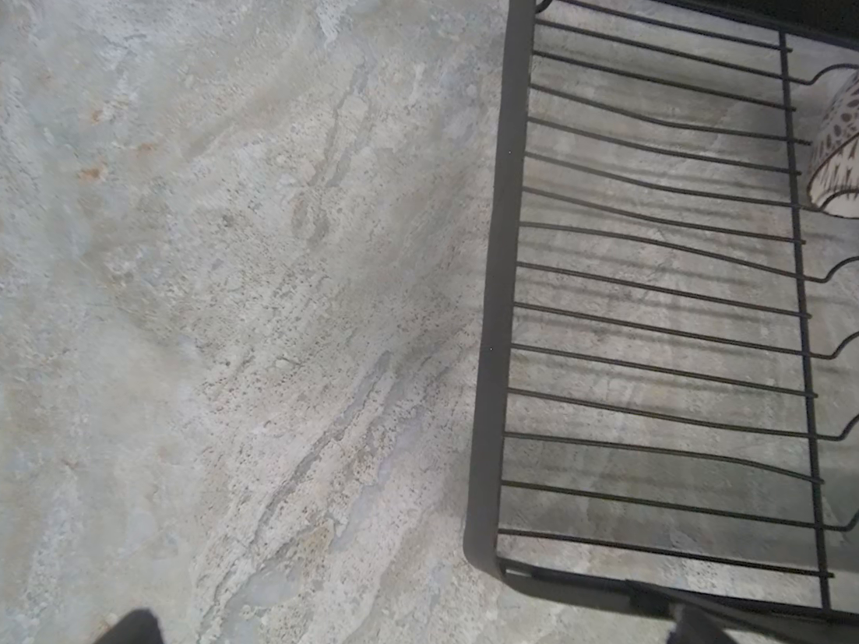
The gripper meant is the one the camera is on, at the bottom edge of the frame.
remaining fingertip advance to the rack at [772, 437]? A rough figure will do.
~5 inches.
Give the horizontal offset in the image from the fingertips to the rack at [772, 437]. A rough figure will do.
Right 7 inches.
